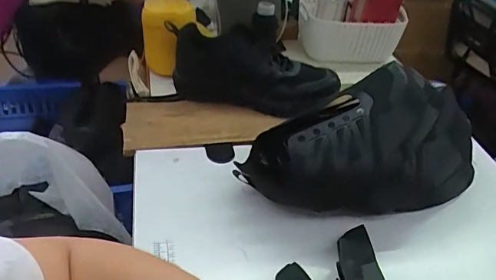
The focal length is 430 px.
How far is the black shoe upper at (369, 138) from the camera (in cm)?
52.5
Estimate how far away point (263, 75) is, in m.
0.64
